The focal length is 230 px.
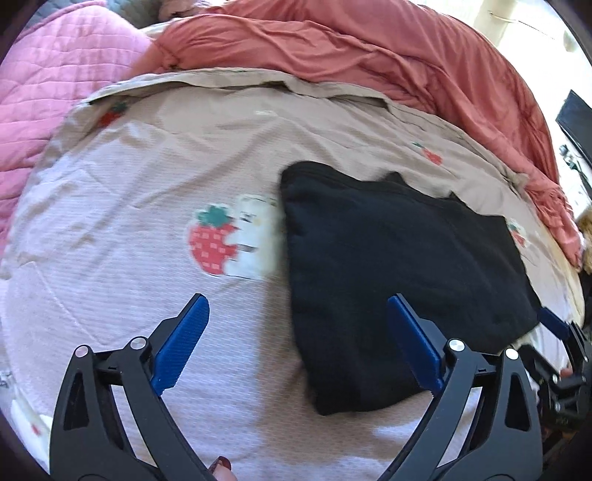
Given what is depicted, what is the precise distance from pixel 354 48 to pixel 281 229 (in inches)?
18.78

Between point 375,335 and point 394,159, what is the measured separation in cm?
27.5

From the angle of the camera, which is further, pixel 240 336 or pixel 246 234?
pixel 246 234

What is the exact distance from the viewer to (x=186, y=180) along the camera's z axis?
0.695ft

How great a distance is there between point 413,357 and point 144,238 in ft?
0.701

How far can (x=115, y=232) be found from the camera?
0.165 m

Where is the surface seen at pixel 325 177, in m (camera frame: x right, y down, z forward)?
(0.028, -0.057, 0.213)

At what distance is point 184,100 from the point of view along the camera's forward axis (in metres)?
0.276

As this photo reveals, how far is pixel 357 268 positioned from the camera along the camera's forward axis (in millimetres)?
172

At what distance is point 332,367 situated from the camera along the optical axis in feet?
0.406

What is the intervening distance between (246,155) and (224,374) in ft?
0.736

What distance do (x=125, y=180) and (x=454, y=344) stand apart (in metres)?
0.297

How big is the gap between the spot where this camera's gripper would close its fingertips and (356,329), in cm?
5.3

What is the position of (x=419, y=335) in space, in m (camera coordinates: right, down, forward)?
(0.049, 0.039, 0.075)

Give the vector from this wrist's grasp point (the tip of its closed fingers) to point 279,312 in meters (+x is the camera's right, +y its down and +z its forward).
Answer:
(-0.012, 0.023, 0.036)

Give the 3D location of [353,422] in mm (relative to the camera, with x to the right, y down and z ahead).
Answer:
(42, 133, 119)

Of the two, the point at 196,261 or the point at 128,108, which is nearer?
the point at 196,261

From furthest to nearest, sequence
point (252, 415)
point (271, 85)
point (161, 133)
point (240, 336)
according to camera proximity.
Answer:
point (271, 85) → point (161, 133) → point (240, 336) → point (252, 415)

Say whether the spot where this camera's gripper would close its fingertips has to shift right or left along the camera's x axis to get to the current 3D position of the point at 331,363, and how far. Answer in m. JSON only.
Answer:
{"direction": "right", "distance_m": 0.023}

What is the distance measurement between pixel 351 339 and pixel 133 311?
0.532ft

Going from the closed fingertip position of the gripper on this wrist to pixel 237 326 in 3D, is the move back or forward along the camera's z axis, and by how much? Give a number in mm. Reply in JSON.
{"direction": "forward", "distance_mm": 22}

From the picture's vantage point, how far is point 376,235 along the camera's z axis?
0.192 metres

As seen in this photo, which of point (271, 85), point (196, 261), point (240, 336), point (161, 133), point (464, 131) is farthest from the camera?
point (464, 131)

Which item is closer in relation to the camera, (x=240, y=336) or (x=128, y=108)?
(x=240, y=336)

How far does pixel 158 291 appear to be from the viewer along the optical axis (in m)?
0.152

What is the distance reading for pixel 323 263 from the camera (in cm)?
16.2

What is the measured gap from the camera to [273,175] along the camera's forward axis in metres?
0.244
